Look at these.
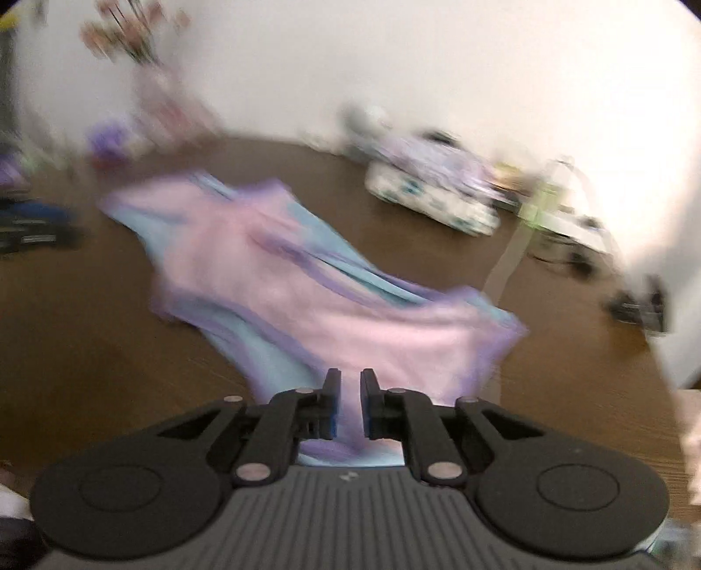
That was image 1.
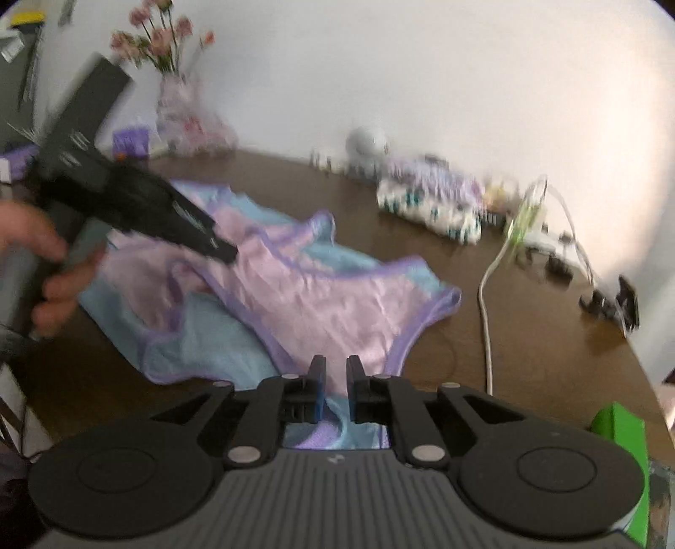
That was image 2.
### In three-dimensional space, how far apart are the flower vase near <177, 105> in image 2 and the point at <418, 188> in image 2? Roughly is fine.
812 millimetres.

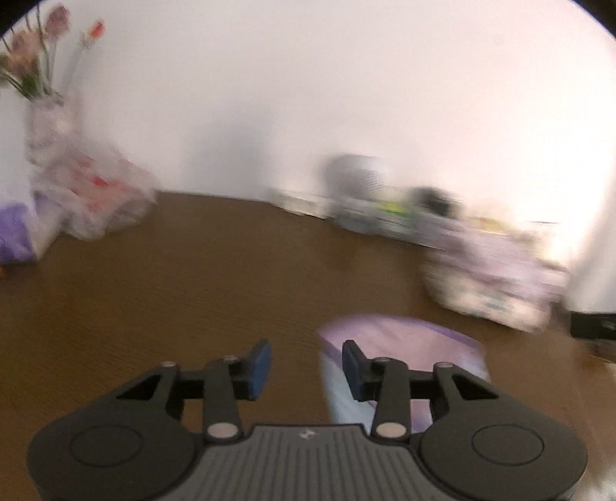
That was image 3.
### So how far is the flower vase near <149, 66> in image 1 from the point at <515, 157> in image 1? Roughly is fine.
1009 millimetres.

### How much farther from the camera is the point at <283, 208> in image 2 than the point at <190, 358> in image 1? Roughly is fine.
235 millimetres.

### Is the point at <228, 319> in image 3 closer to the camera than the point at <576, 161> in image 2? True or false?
True.

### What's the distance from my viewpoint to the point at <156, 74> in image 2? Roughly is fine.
735 millimetres.

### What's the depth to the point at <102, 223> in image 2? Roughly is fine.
153 millimetres.

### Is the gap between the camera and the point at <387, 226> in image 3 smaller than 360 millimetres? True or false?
False.

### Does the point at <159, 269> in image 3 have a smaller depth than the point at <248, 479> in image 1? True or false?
False.

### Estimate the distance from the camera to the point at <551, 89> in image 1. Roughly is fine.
473 millimetres.

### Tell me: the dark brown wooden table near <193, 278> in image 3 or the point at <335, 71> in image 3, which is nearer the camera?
The dark brown wooden table near <193, 278> in image 3.

